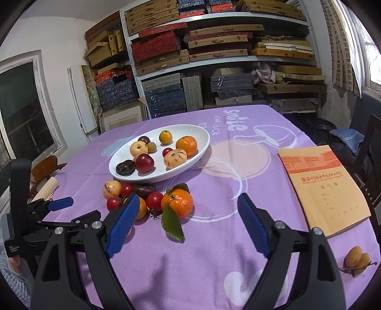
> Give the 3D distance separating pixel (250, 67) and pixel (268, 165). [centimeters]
140.3 cm
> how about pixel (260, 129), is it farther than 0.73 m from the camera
No
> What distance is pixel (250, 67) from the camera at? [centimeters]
119.5 cm
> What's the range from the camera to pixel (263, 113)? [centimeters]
52.0 cm
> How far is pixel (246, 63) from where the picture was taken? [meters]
1.197 m
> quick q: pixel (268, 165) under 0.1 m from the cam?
No
